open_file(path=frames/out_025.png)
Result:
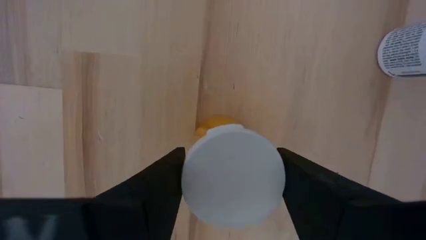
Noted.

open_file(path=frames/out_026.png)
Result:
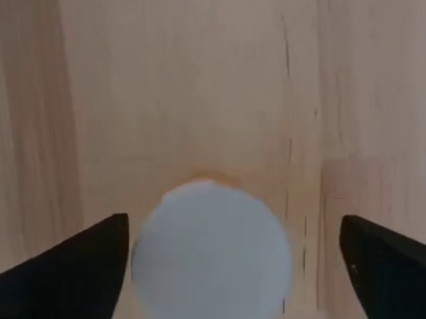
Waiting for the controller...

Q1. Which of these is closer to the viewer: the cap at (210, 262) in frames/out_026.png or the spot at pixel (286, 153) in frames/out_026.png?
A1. cap at (210, 262) in frames/out_026.png

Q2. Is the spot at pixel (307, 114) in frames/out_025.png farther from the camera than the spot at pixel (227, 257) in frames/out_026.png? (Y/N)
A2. Y

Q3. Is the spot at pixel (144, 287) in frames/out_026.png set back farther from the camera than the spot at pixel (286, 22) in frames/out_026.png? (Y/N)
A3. N

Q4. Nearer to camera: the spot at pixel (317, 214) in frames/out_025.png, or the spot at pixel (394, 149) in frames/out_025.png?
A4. spot at pixel (317, 214) in frames/out_025.png

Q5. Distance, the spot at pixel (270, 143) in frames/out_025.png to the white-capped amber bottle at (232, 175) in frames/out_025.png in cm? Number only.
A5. 2

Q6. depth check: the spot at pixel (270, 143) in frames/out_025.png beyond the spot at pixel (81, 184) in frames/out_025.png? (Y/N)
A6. N

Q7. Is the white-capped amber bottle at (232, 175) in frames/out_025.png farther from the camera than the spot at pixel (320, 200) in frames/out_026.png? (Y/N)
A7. N

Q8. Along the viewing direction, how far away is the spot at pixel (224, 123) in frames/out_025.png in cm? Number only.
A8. 15

